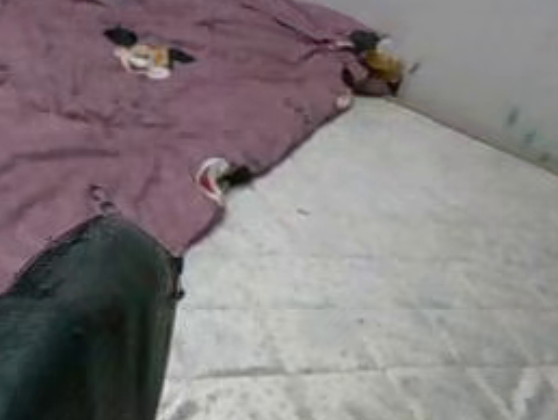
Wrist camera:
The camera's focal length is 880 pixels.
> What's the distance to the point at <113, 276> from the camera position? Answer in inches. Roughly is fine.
3
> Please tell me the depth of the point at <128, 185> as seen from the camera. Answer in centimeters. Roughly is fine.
93
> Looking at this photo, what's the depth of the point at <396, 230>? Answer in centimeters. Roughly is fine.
104
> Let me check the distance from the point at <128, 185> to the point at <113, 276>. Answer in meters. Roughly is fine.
0.85
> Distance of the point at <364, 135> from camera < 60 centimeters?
Nope
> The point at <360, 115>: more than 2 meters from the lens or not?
Nope
